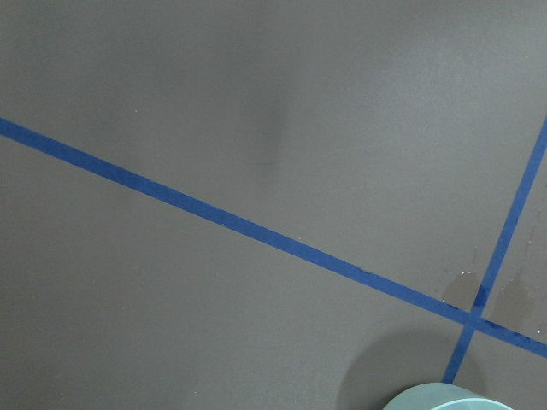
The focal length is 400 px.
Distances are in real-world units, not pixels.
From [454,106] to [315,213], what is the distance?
12.8 cm

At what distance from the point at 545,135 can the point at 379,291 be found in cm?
17.4

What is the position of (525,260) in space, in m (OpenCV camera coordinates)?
(0.193, 0.041, 0.303)

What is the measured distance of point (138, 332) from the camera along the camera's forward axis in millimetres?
265

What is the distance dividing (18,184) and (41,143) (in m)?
0.030

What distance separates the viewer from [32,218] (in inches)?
9.91

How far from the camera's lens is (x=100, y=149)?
25.5 cm

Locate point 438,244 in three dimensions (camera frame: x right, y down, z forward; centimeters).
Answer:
(12.2, 2.8, 29.2)

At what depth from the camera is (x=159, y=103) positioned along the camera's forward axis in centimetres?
25.9

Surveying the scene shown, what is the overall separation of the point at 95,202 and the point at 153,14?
127 mm

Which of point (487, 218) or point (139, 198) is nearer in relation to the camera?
point (139, 198)

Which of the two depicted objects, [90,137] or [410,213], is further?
[410,213]

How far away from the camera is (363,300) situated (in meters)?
0.286

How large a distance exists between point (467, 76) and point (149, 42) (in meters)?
0.224

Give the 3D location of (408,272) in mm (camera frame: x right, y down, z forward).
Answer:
(98, 48, 290)

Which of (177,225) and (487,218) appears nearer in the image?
(177,225)

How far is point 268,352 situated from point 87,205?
0.517 feet

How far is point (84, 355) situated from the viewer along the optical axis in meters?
0.261

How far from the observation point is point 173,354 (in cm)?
26.9

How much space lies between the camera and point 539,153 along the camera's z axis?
30.0 centimetres

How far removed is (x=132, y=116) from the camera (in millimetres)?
257
